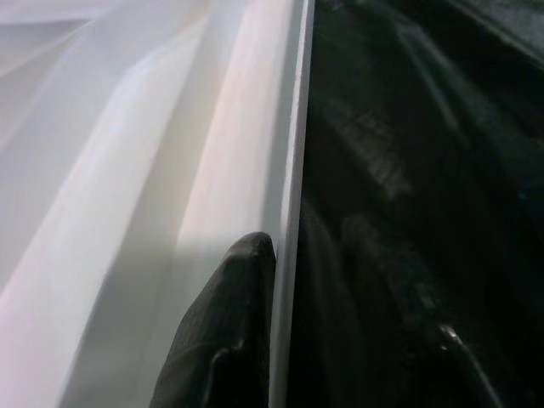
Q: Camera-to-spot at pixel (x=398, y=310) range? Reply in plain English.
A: Along the camera's viewing axis, the spot at pixel (x=398, y=310) is 2.4 inches out.
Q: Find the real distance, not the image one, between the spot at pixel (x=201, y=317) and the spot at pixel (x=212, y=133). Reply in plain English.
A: The vector from the spot at pixel (x=201, y=317) to the spot at pixel (x=212, y=133) has a length of 5.6 inches.
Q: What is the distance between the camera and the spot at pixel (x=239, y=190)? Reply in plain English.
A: In camera coordinates, the spot at pixel (x=239, y=190) has a depth of 6.0 inches.
